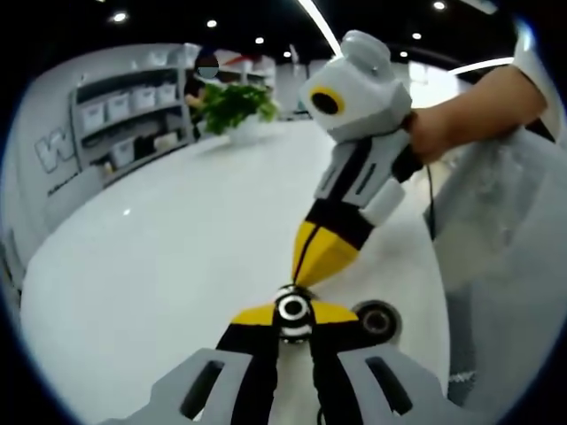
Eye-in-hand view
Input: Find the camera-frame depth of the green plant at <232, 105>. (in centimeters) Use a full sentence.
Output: From the lens, the green plant at <232, 105> is about 61.6 cm away.
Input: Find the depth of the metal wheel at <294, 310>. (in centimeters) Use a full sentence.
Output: From the lens, the metal wheel at <294, 310> is about 12.3 cm away.
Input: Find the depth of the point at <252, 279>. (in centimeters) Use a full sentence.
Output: From the lens, the point at <252, 279> is about 17.1 cm away.
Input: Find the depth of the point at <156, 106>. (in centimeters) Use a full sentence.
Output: From the lens, the point at <156, 106> is about 145.6 cm away.
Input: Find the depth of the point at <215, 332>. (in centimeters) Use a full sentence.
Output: From the lens, the point at <215, 332> is about 12.4 cm away.
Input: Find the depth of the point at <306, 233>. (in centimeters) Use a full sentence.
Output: From the lens, the point at <306, 233> is about 14.4 cm away.
